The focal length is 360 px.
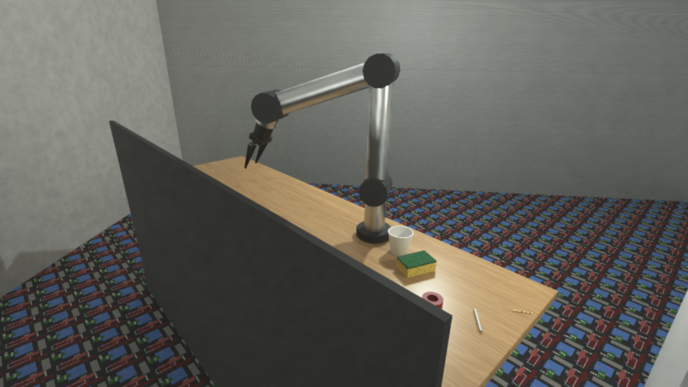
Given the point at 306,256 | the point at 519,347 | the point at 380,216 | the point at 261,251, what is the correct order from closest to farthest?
the point at 306,256 < the point at 261,251 < the point at 380,216 < the point at 519,347

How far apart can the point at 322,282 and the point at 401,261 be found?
495 mm

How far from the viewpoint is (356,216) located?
1560 millimetres

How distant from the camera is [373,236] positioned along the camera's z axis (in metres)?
1.33

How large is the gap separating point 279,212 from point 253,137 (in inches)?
15.47

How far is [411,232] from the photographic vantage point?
1.28 meters

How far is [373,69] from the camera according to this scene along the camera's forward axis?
1.13 m

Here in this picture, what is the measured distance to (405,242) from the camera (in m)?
1.24

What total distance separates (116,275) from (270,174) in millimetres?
1292

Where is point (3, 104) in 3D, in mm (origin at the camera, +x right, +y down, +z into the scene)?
(-1993, -524, 2105)

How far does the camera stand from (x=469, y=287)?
1.11m

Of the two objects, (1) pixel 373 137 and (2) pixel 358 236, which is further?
(2) pixel 358 236

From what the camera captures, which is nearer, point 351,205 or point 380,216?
point 380,216

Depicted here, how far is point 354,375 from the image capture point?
0.73 m

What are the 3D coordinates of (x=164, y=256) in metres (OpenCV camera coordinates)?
(-0.844, 0.298, 1.693)

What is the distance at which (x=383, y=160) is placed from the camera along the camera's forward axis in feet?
4.12

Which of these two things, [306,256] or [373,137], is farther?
[373,137]

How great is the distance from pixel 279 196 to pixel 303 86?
0.69 metres

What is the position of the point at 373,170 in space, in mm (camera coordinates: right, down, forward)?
(104, -83, 1269)

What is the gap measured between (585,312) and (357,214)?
154.9 centimetres

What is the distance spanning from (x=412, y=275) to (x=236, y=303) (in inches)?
22.22

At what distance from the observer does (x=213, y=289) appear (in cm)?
127.6

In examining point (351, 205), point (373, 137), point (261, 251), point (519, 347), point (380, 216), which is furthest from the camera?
point (519, 347)
